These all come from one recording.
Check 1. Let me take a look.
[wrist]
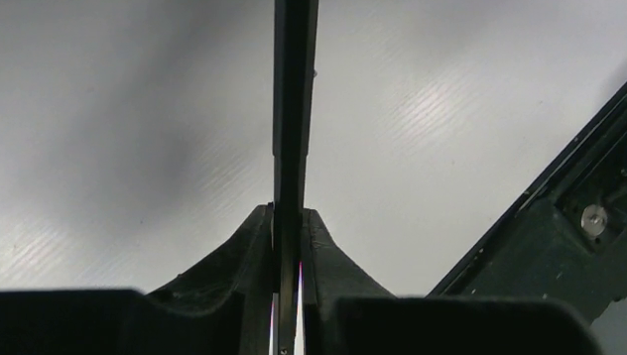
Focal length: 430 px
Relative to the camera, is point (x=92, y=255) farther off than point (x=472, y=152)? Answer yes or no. No.
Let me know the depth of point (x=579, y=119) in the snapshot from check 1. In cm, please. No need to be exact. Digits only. 42
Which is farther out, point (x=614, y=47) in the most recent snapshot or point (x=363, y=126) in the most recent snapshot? point (x=614, y=47) in the most recent snapshot
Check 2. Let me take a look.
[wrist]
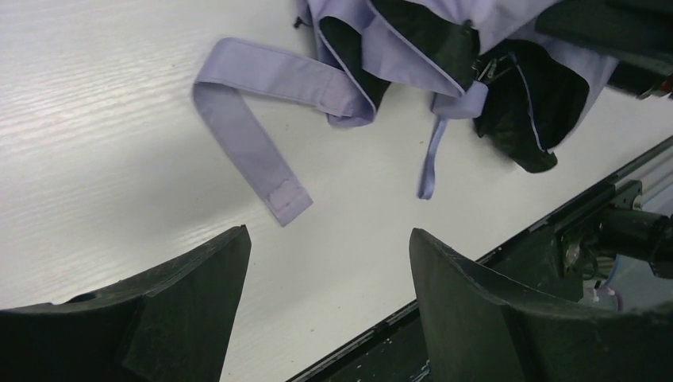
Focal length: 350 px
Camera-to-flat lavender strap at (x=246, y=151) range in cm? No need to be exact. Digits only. 24
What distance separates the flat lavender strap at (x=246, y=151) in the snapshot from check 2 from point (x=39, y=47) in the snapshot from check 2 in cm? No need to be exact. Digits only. 12
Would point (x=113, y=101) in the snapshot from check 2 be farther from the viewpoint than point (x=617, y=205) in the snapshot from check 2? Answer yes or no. No.
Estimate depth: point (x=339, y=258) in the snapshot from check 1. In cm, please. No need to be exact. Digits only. 10
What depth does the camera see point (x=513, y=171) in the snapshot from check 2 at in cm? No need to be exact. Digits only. 37
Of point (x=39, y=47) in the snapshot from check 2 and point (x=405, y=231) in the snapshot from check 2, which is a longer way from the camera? point (x=405, y=231) in the snapshot from check 2
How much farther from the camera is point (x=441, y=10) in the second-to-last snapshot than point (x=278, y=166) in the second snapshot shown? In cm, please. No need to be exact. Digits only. 13
